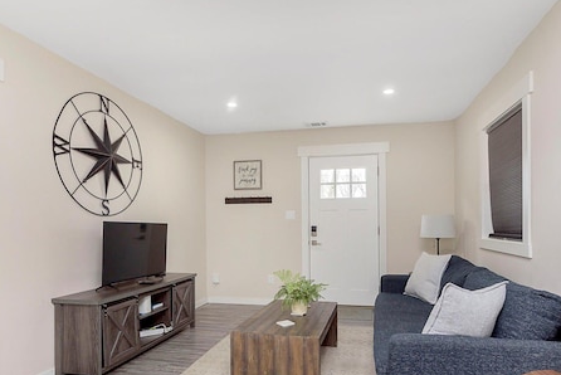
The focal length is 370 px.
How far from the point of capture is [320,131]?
516 cm

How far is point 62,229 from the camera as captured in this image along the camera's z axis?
2860 millimetres

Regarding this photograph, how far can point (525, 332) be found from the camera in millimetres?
1732

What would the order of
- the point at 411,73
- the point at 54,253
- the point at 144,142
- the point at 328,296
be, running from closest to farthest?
the point at 54,253 → the point at 411,73 → the point at 144,142 → the point at 328,296

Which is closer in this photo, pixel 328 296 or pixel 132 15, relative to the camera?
pixel 132 15

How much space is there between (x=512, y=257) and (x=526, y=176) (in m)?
0.68

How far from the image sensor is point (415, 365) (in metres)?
1.69

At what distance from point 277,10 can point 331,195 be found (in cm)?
307

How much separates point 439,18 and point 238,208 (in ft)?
11.8

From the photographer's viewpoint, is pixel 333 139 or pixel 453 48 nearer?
pixel 453 48

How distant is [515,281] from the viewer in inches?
108

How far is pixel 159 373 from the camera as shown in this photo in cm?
277

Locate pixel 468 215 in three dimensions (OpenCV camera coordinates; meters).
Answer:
(2.09, 0.32, 4.12)

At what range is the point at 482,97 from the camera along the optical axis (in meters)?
3.69

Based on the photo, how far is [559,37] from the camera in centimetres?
221

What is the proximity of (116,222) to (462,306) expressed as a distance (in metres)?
2.79

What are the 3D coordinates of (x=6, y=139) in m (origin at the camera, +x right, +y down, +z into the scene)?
(-1.79, -0.31, 2.47)

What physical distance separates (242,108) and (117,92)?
128 centimetres

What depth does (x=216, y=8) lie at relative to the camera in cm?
231

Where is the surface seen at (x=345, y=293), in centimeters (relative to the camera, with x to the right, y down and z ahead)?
(88, 145, 493)

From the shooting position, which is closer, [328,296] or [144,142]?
[144,142]

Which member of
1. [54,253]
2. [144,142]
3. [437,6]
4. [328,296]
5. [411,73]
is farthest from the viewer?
[328,296]

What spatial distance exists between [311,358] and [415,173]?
324cm
